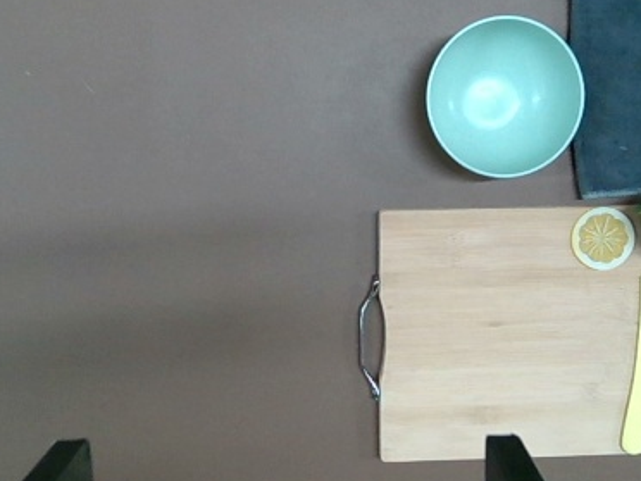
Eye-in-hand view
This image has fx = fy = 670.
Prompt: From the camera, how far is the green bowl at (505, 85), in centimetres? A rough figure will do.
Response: 59 centimetres

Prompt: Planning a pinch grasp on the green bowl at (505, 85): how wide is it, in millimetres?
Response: 133 millimetres

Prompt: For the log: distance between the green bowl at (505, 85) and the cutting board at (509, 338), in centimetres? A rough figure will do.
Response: 23 centimetres

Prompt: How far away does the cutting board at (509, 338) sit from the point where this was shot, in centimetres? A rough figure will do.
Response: 62 centimetres

